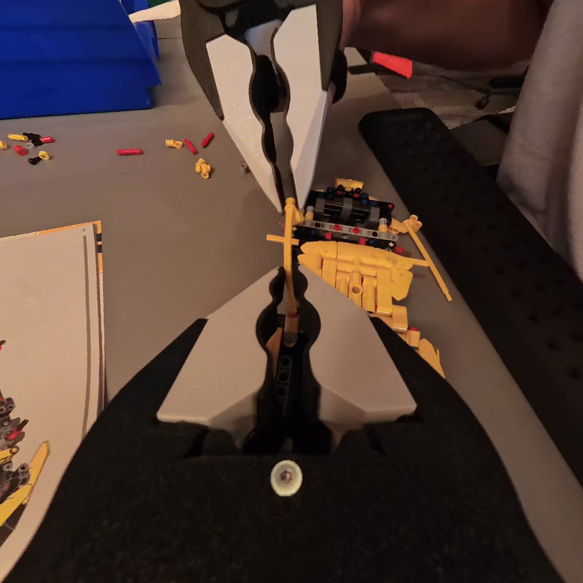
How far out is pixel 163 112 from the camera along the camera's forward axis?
0.322m

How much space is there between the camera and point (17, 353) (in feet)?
0.593

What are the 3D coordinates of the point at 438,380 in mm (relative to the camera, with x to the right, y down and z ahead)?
(40, 25, 73)

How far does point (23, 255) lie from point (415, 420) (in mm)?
297

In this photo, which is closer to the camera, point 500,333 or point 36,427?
point 36,427

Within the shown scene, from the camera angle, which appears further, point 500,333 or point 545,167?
point 545,167

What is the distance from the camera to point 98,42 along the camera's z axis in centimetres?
25.6

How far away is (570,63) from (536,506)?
31.7 cm

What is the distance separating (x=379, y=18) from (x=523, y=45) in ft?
0.546

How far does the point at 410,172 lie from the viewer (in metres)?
0.277

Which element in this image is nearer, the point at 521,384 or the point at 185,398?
the point at 185,398

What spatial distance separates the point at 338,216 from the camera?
0.217 metres

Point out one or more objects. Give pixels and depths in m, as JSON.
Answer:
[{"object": "black beam", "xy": [284, 370], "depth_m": 0.140}, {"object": "thin yellow flexible rod", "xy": [288, 246], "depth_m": 0.150}, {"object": "open instruction booklet", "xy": [36, 318], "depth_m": 0.193}, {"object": "black perforated seat", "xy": [490, 249], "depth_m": 0.231}]

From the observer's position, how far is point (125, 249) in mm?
228

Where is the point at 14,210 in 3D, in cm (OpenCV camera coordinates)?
(-24.6, -7.2, 23.8)

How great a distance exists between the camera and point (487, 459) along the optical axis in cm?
5.6

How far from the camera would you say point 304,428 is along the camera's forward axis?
0.149 meters

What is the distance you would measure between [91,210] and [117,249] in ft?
0.180
